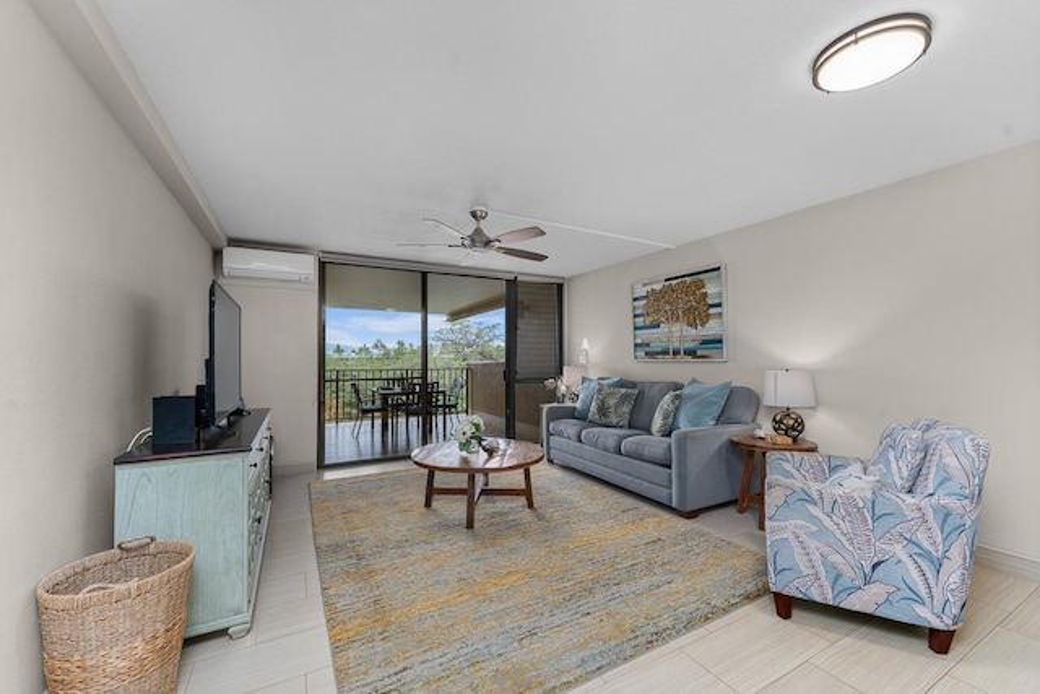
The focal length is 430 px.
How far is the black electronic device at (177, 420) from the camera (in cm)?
200.8
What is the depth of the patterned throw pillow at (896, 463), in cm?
204.7
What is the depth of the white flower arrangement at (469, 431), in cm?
343.6
